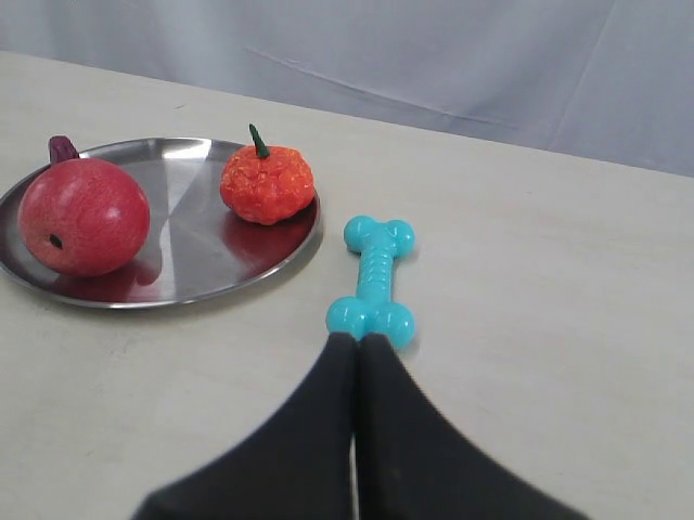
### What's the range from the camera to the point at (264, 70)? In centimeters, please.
It's about 91.8 cm away.

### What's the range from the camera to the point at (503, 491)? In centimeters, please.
It's about 6.1 cm away.

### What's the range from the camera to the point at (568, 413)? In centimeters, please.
It's about 33.0 cm away.

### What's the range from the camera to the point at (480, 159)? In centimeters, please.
It's about 61.4 cm away.

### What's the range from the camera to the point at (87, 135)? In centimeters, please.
It's about 59.2 cm away.

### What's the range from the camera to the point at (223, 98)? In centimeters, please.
It's about 71.5 cm away.

